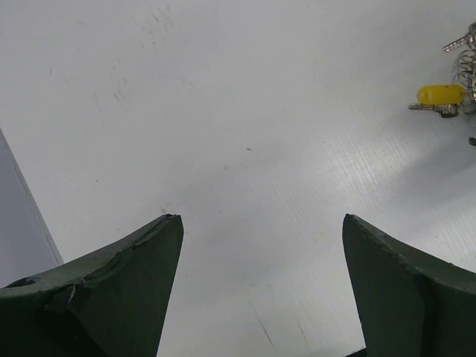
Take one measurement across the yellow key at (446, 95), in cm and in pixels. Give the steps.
True span ≈ 5.0 cm
Edge pixels: (418, 95), (464, 95)
Span in the image = 464 - 418 = 46 px
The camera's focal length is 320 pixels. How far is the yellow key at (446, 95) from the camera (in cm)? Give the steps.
Distance from the camera = focal length · true span / span in the image = 320 · 5.0 / 46 = 34.8 cm
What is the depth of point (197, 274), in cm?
41.2
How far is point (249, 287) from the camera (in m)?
0.40
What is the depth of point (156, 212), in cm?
41.9
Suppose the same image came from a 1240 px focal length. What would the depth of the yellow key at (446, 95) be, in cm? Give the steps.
Distance from the camera = focal length · true span / span in the image = 1240 · 5.0 / 46 = 134.8 cm
